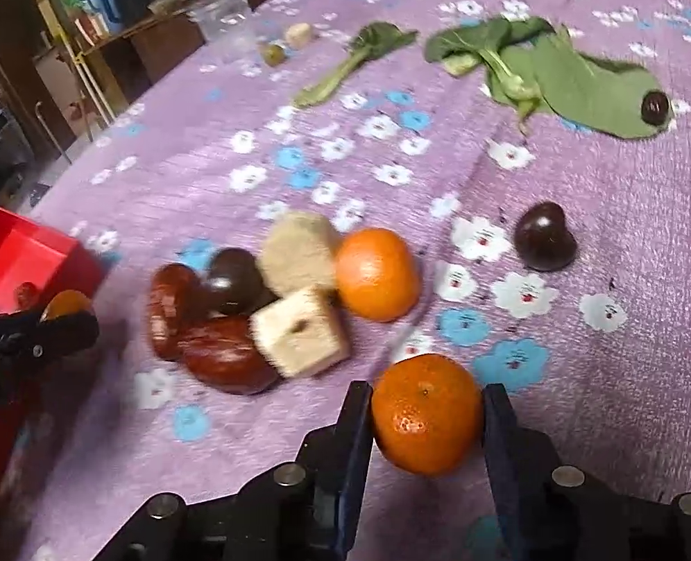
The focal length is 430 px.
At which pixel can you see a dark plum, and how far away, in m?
(235, 277), 0.168 m

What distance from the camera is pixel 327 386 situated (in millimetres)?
164

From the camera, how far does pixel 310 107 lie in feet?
1.005

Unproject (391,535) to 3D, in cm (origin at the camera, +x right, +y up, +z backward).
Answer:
(1.2, -8.4, -12.2)

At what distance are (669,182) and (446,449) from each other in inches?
7.39

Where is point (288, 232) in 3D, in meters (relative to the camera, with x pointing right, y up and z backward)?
(-0.023, 0.019, -0.168)

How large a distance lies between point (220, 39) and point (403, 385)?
0.487 m

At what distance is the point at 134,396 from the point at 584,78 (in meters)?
0.338

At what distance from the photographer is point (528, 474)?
2.86 inches

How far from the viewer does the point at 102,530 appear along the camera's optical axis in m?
0.150

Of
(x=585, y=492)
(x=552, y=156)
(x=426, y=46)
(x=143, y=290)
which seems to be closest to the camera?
(x=585, y=492)

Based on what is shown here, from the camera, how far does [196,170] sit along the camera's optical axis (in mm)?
303

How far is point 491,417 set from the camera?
0.097 metres

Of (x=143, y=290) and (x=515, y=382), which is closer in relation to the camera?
(x=515, y=382)

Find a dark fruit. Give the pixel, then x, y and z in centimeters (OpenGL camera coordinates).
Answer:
(656, 107), at (18.5, 10.9, -19.4)

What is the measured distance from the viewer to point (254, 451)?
0.156 metres

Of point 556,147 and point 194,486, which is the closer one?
point 194,486

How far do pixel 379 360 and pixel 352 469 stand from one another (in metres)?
0.083

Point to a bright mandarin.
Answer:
[427,414]

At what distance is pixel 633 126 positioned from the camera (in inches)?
8.00
